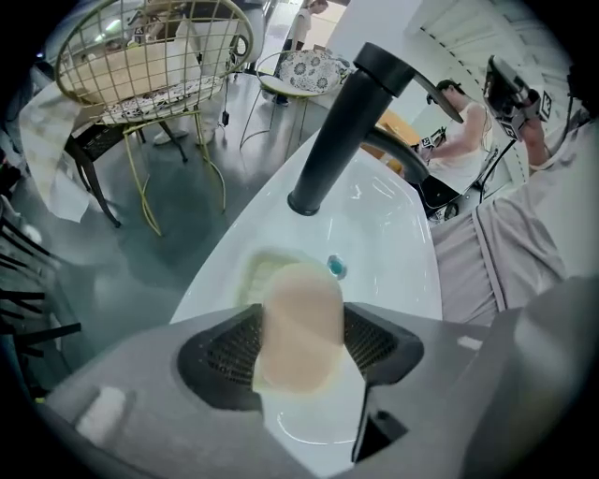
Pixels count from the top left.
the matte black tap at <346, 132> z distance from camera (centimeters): 10.2
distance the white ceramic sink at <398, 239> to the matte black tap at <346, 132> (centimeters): 29.0
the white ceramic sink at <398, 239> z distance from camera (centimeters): 29.8
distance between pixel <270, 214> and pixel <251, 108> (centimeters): 190.8
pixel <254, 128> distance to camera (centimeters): 107.9
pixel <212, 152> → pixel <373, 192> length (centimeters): 102.5
